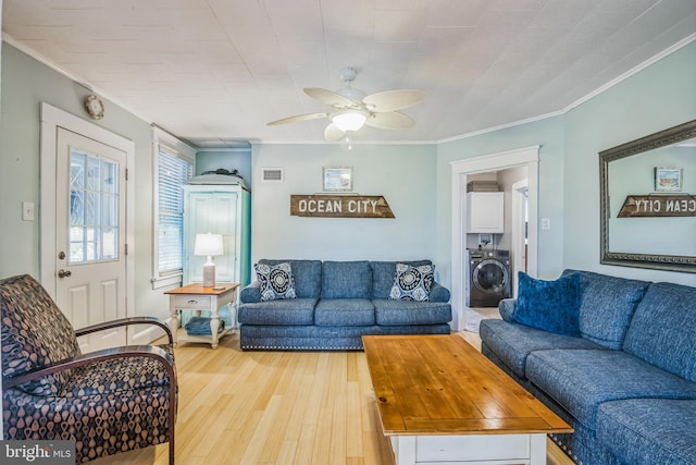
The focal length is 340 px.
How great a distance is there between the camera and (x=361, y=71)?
2.48m

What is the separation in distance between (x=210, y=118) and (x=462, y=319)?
376 cm

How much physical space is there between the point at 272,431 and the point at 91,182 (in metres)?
2.54

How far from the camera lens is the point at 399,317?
3441 mm

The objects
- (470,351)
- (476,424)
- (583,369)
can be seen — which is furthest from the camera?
(470,351)

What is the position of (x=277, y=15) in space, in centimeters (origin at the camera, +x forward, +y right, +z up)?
(189, -39, 122)

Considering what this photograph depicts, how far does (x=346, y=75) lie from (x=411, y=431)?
2253mm

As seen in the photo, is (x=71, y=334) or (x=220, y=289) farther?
(x=220, y=289)

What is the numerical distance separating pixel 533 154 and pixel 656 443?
2.87 m

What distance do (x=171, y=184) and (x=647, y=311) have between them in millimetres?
4704

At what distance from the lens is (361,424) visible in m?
2.15

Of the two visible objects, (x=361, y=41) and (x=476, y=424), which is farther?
(x=361, y=41)

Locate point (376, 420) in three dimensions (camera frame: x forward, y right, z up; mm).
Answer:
(2203, 189, -1235)

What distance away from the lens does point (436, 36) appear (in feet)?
6.79

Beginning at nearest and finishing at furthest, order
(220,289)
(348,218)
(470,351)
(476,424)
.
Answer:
(476,424)
(470,351)
(220,289)
(348,218)

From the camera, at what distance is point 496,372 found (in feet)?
6.20

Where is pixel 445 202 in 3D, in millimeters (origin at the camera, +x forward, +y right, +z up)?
(4297, 1246, 390)

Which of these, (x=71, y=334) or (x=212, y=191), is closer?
(x=71, y=334)

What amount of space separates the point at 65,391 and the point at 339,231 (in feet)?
10.3

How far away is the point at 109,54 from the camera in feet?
7.63

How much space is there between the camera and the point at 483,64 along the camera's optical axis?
2.42 metres

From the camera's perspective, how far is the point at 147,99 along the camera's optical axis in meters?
3.09

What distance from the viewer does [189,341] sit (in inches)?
142
